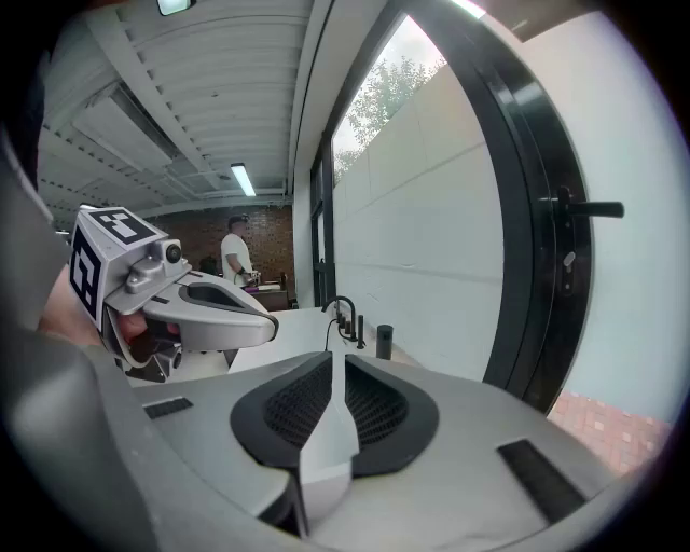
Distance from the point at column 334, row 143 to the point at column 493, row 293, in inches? 79.7in
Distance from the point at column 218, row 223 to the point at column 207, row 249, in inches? 23.9in
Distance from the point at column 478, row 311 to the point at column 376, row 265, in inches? 24.3in
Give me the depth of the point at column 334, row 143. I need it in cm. 155.3cm
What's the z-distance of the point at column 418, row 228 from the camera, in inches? 24.7in
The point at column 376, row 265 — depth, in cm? 96.8cm
